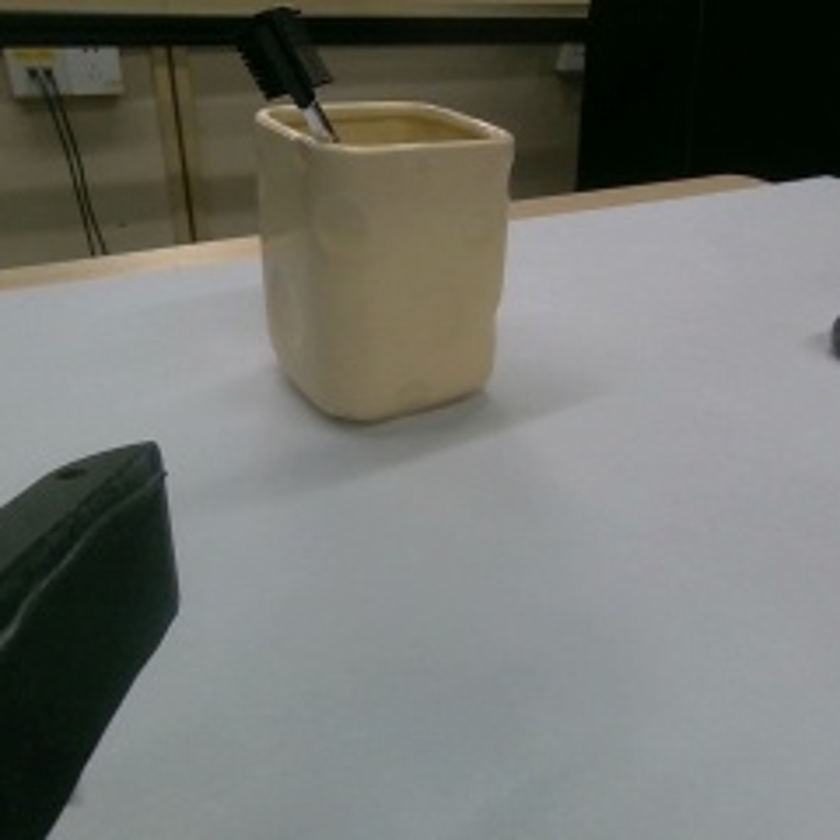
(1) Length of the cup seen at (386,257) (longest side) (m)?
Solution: 0.134
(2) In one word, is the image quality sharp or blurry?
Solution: Blurry
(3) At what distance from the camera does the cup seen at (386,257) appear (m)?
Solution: 0.266
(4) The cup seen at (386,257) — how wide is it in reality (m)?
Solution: 0.094
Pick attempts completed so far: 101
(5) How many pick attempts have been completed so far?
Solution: So far, 101 pick attempts have been completed.
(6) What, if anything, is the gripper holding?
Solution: The gripper does not appear to be holding anything.
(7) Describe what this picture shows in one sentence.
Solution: A cream-coloured, square-sided cup with a small black-headed brush in it stands on a white-covered table, with a dark gripper finger at the lower left and a wall with power sockets behind.
